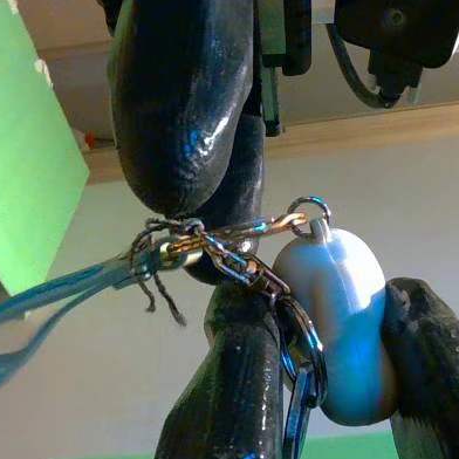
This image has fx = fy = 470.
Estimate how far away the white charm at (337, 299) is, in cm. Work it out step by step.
Actual size ≈ 3.9 cm
Edge pixels: (313, 227), (379, 421)
Apparent size = √((379 − 313)² + (421 − 227)²) = 205 px
Depth = focal length × actual size ÷ apparent size = 470 × 3.9 ÷ 205 = 8.9 cm
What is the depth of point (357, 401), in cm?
7.9
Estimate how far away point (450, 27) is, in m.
0.15
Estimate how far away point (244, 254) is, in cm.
9.1
